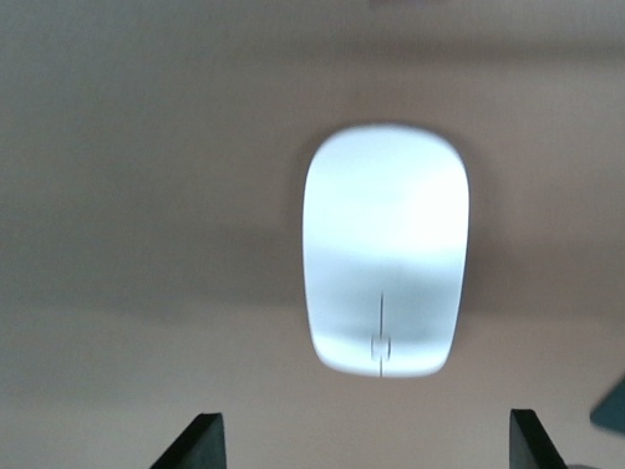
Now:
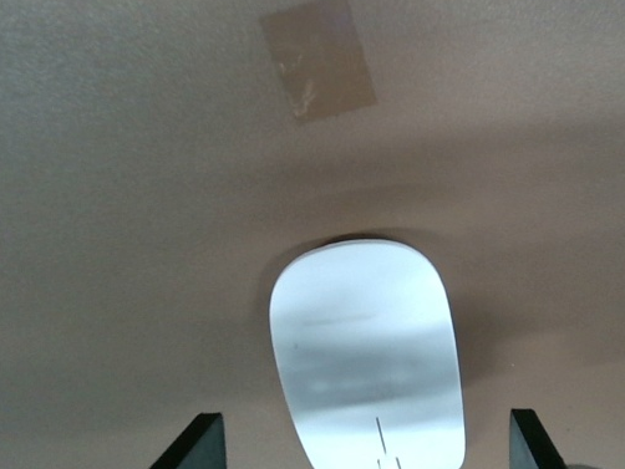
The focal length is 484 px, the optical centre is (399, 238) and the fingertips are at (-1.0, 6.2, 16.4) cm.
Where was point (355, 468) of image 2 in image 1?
[349, 343]
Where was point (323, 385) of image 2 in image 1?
[342, 256]
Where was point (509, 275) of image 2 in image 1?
[530, 199]
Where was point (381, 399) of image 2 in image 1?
[390, 281]
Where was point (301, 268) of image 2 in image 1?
[343, 144]
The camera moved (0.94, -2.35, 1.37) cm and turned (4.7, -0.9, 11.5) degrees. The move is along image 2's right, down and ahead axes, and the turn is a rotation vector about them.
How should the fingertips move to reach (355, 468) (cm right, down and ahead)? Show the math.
Match in image 1: (349, 343)
Lens distortion: small
Corrected for the turn = (349, 343) rotated by (-4.7, 0.9, -11.5) degrees = (382, 392)
Shift in y = 392 - 468 = -76 px
Pixels from centre = 392 - 238 = 154 px
Depth = (focal length * move down - pixels from centre * move ahead) / shift = (484 * (-2.35) - 154 * 1.37) / (-76) = (-1137.4 - 210.98) / (-76) = -1348.38 / (-76) = 17.7 cm
Right of the camera = (x - centre x) * depth / focal length = (355 - 399) * 17.7 / 484 = -1.6 cm
Down from the camera = (y - centre y) * depth / focal length = (468 - 238) * 17.7 / 484 = 8.4 cm
Offset = (right, down, depth) - fingertips = (-1.6, 8.4, 17.7) - (-1.0, 6.2, 16.4) = (-0.6, 2.2, 1.3) cm
Is that point where the fingertips would close? no
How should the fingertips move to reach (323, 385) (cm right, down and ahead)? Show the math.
Match in image 1: (342, 256)
Lens distortion: small
Corrected for the turn = (342, 256) rotated by (-4.7, 0.9, -11.5) degrees = (358, 306)
Shift in y = 306 - 385 = -79 px
Pixels from centre = 306 - 238 = 68 px
Depth = (focal length * move down - pixels from centre * move ahead) / shift = (484 * (-2.35) - 68 * 1.37) / (-79) = (-1137.4 - 93.16) / (-79) = -1230.56 / (-79) = 15.6 cm
Right of the camera = (x - centre x) * depth / focal length = (323 - 399) * 15.6 / 484 = -2.4 cm
Down from the camera = (y - centre y) * depth / focal length = (385 - 238) * 15.6 / 484 = 4.7 cm
Offset = (right, down, depth) - fingertips = (-2.4, 4.7, 15.6) - (-1.0, 6.2, 16.4) = (-1.4, -1.5, -0.8) cm
Is that point where the fingertips would close? maybe
